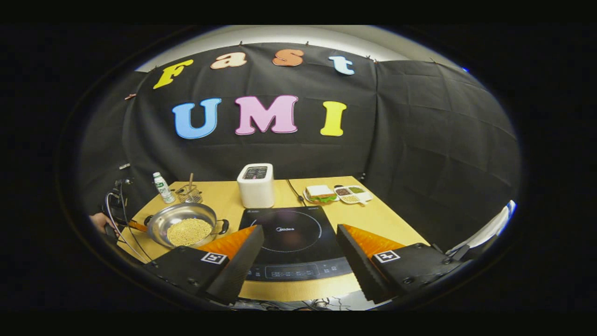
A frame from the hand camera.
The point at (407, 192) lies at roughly 78.8 cm from the camera.
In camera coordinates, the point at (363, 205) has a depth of 53.7 cm.
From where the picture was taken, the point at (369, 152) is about 103.5 cm away.
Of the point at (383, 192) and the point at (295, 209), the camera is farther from the point at (383, 192).
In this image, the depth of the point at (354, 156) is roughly 102.0 cm.
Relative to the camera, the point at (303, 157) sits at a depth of 93.3 cm.
